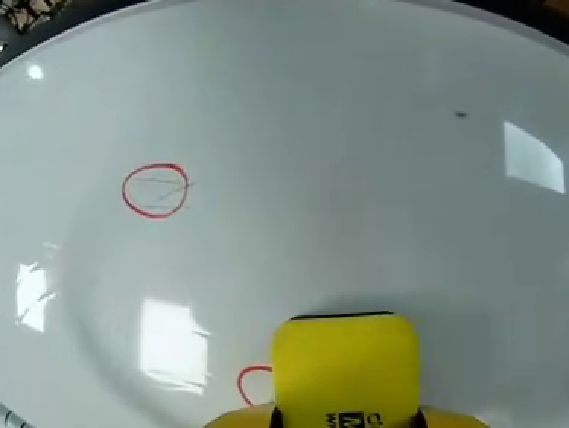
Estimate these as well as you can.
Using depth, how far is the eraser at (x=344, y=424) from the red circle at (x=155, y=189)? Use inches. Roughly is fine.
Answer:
It comes to 5 in.
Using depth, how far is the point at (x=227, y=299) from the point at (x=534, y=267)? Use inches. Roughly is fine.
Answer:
It comes to 5 in.
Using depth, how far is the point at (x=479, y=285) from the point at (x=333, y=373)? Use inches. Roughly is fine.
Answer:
It comes to 3 in.
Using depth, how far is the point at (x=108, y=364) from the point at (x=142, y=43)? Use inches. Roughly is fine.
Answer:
It comes to 8 in.
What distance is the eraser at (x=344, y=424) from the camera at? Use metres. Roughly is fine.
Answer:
I'd estimate 0.08 m.
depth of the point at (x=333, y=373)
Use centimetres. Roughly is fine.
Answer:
8 cm or so.
